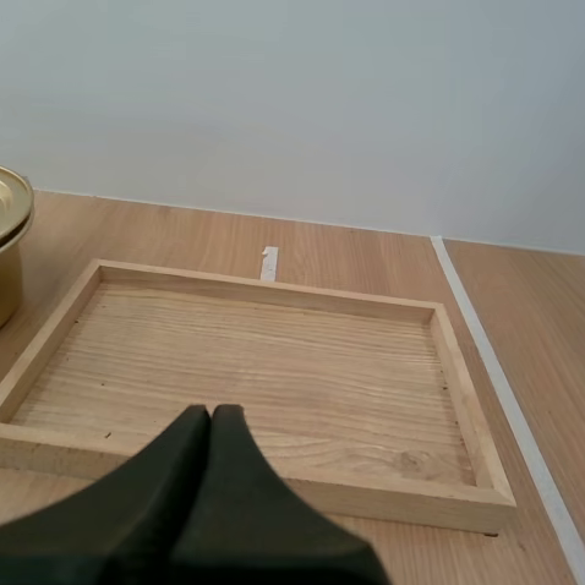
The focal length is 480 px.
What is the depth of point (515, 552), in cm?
22.4
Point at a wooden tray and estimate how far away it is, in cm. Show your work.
Pixel: (353, 384)
Opposite edges: (17, 360), (485, 421)
Apparent size = sqrt((485 - 17)^2 + (421 - 360)^2) = 472 px
True size ≈ 26.0 cm
Depth = focal length * true size / apparent size = 480 * 26.0 / 472 = 26.4 cm
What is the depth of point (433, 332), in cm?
33.4
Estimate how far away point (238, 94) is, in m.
0.417
